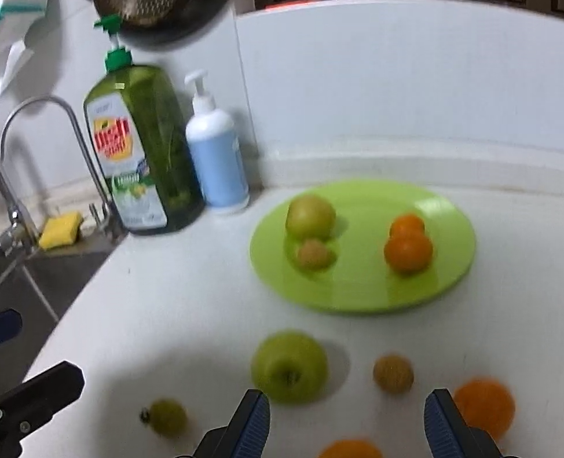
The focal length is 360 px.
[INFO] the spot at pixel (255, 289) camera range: 0.331 metres
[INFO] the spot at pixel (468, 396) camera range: 0.165 metres
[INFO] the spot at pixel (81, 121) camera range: 0.542 metres
